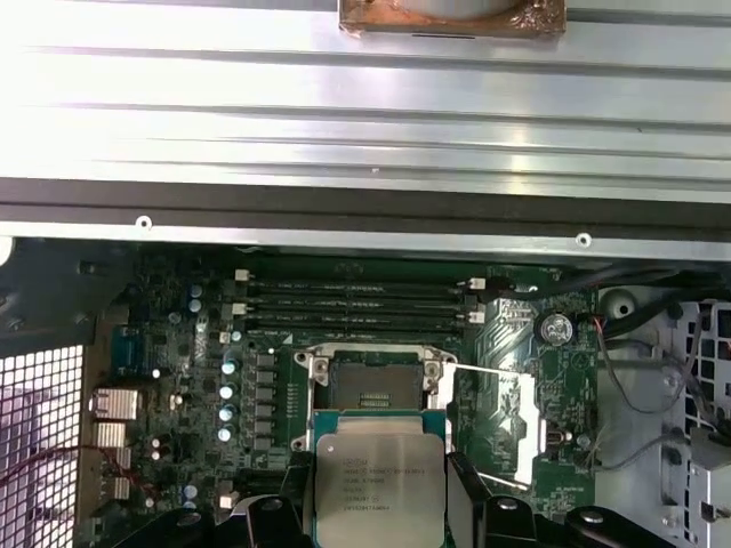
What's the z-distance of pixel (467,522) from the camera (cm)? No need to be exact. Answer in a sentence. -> The distance from the camera to pixel (467,522) is 11cm.
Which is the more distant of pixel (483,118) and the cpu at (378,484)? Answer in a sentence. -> Comparing pixel (483,118) with the cpu at (378,484), the object at greater depth is pixel (483,118).
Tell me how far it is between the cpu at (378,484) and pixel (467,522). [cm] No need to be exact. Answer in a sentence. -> The segment joining the cpu at (378,484) and pixel (467,522) has a length of 4cm.
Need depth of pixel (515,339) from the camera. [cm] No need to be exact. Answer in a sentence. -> Pixel (515,339) lies at roughly 29cm from the camera.
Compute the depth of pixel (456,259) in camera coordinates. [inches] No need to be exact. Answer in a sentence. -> From where the picture was taken, pixel (456,259) is about 11in away.
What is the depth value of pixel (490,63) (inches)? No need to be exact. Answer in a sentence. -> Pixel (490,63) appears at a camera distance of 12in.
